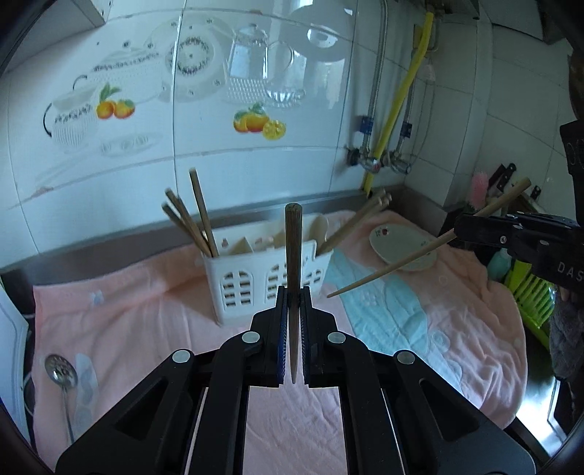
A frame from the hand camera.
Q: The white slotted utensil holder seen at (266, 277) from the pink brush seen at (480, 186), distance?
A: 0.269 meters
B: 0.565 meters
A: B: 0.565 meters
Q: The towel seen at (145, 329) from point (153, 315), distance?
A: 0.030 meters
B: 0.050 meters
A: A: 0.030 meters
Q: Point (464, 348) from point (230, 69), distance?
A: 0.632 meters
B: 0.379 meters
A: A: 0.632 meters
Q: Point (288, 86) from point (104, 204), distance?
A: 0.209 meters
B: 0.118 meters
C: 0.370 meters
A: C: 0.370 meters
Q: Point (423, 175) from point (352, 129), distance?
A: 0.177 meters
B: 0.314 meters
A: B: 0.314 meters
Q: Does the camera see the pink brush seen at (480, 186) from a shorter distance than the white slotted utensil holder seen at (266, 277)?
A: Yes
B: No
A: B: No
